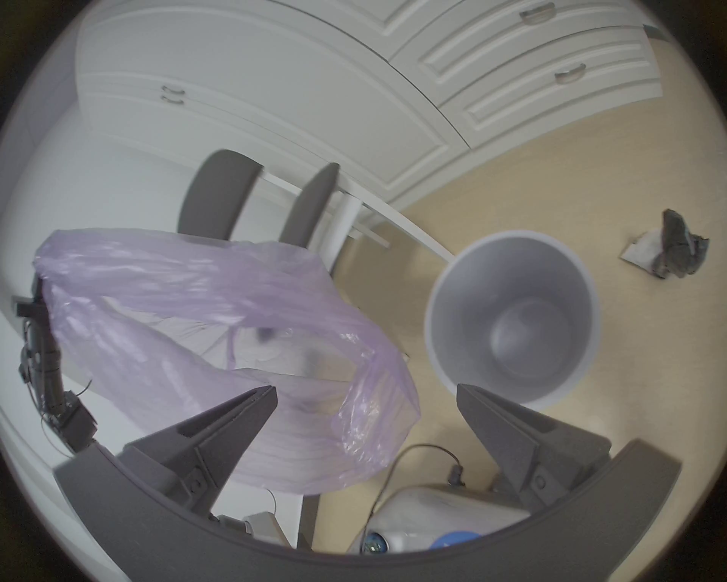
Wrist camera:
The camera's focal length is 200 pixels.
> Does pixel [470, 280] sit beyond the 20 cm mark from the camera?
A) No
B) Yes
B
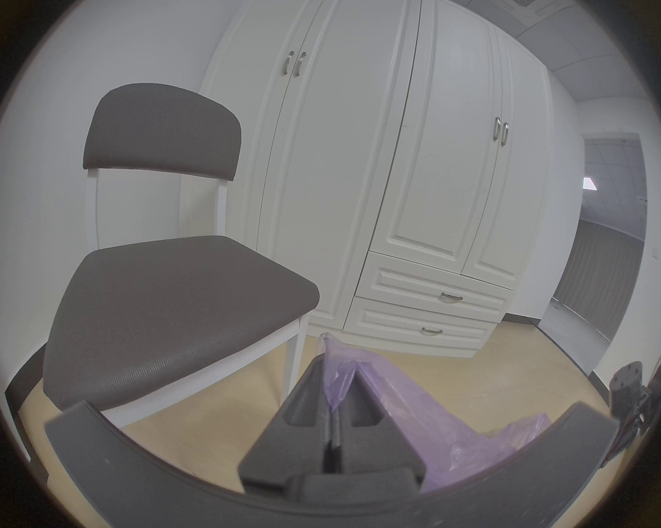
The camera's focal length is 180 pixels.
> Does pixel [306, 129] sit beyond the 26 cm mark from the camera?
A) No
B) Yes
B
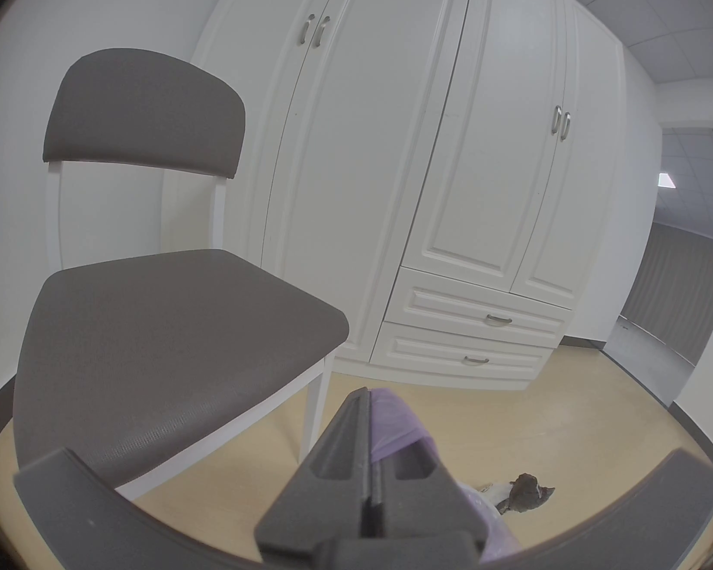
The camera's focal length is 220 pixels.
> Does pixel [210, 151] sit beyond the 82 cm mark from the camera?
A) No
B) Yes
A
